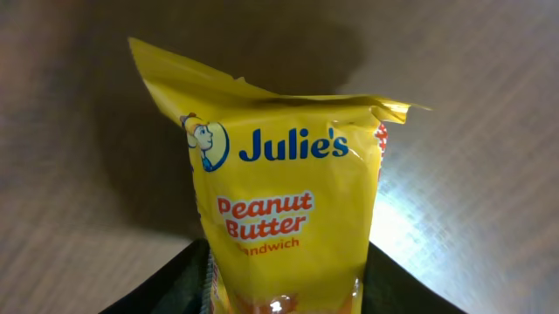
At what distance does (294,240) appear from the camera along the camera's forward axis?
7.1cm

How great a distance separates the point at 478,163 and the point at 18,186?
0.155 meters

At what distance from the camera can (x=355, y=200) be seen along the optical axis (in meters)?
0.070

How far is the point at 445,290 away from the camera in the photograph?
11.3cm

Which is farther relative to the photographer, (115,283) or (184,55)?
(115,283)

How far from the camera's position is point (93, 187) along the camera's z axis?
0.095 metres

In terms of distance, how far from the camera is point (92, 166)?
0.305 feet

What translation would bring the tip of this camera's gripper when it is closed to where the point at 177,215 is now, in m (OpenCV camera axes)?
(-0.035, -0.014, 0.005)

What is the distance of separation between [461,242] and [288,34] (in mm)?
98

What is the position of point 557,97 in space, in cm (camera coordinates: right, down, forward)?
(8.8, -1.8, 8.8)

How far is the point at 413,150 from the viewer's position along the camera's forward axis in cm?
9.3

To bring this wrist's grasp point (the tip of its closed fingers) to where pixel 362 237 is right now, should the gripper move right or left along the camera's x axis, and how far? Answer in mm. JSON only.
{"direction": "right", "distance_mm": 22}

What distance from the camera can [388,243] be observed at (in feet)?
0.345

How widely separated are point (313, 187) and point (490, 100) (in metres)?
0.067

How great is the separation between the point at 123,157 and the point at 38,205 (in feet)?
0.121

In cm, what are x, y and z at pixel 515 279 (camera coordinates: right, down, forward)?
(9.5, 5.0, 11.2)

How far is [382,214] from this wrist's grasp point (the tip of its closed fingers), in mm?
41

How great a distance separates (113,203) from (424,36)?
0.113m

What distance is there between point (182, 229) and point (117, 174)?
2.9 centimetres

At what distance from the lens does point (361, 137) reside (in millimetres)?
67

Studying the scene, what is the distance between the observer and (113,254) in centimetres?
10.4

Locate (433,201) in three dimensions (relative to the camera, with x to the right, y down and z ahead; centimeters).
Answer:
(5.5, 1.6, 10.0)

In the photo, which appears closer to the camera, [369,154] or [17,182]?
[369,154]

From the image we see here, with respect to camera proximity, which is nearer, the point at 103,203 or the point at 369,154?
the point at 369,154

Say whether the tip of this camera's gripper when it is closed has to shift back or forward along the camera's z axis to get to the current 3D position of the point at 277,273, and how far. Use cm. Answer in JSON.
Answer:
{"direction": "back", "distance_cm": 2.3}
